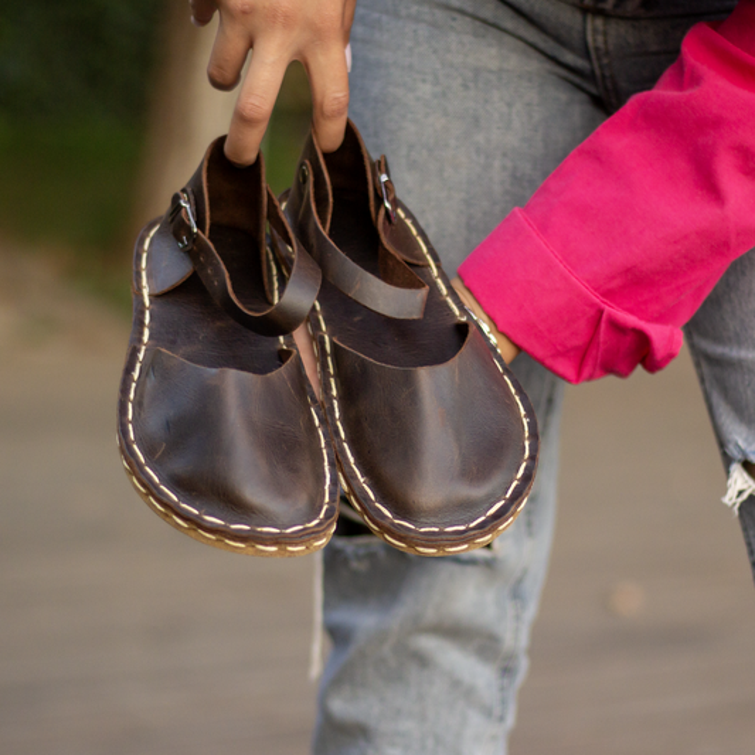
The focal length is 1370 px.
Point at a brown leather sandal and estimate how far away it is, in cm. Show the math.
Location: (408, 366)
Edges: (310, 136), (472, 548)
Apparent size = √((472 - 310)² + (548 - 136)²) = 443 px
Real size ≈ 21.5 cm
Depth = focal length · real size / apparent size = 1370 · 21.5 / 443 = 66.5 cm
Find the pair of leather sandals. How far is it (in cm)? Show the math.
Location: (369, 349)
Edges: (156, 221), (487, 540)
Apparent size = √((487 - 156)² + (540 - 221)²) = 460 px
Real size ≈ 22.3 cm
Depth = focal length · real size / apparent size = 1370 · 22.3 / 460 = 66.4 cm
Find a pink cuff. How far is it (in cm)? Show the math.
Location: (547, 308)
Edges: (473, 254), (655, 370)
Apparent size = √((655 - 473)² + (370 - 254)²) = 216 px
Real size ≈ 10.7 cm
Depth = focal length · real size / apparent size = 1370 · 10.7 / 216 = 67.9 cm
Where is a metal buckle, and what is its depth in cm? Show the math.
Location: (190, 217)
Edges: (180, 191), (187, 248)
Apparent size = √((187 - 180)² + (248 - 191)²) = 57 px
Real size ≈ 3.0 cm
Depth = focal length · real size / apparent size = 1370 · 3.0 / 57 = 72.1 cm
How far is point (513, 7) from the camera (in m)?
0.765
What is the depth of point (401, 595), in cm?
81.0
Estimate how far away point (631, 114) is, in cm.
66.8
